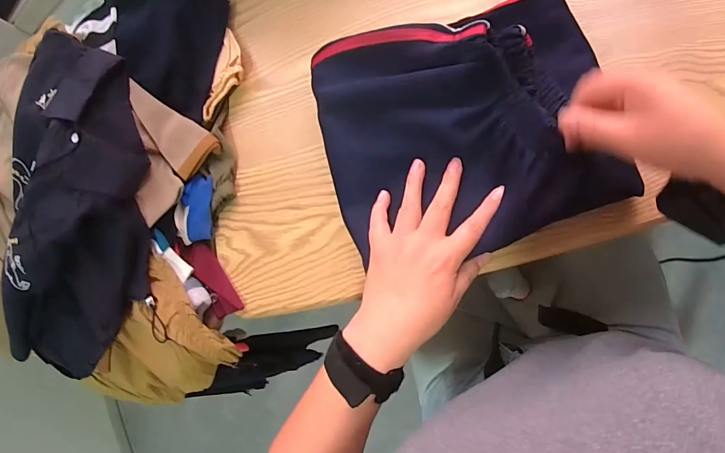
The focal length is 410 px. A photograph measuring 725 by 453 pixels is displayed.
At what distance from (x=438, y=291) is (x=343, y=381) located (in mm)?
103

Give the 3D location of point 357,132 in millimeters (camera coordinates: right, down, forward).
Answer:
(-6, -84, 369)

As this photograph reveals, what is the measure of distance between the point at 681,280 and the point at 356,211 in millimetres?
946

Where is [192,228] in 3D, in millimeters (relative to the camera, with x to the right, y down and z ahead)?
(-207, 7, 467)

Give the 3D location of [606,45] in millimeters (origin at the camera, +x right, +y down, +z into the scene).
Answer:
(238, -184, 332)

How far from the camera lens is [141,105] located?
456mm

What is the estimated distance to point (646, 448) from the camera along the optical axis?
0.160m

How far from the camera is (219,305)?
47.1 centimetres

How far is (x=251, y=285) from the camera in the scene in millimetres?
447

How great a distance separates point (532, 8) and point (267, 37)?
13.47 inches

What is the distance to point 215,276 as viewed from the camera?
1.509ft

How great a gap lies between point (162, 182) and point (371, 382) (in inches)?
13.52

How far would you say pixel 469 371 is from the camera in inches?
20.36

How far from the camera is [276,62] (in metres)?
0.484

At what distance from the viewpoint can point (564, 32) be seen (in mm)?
321

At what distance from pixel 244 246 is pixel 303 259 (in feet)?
0.272

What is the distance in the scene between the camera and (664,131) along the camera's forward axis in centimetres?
17.8
